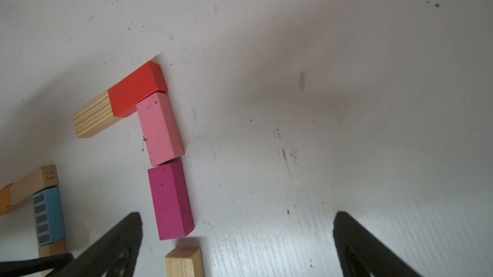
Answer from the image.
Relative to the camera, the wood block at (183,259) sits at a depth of 0.173 m.
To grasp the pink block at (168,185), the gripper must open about 0.034 m.
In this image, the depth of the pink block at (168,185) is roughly 0.179 m.
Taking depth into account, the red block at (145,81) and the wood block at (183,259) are 0.159 m apart.
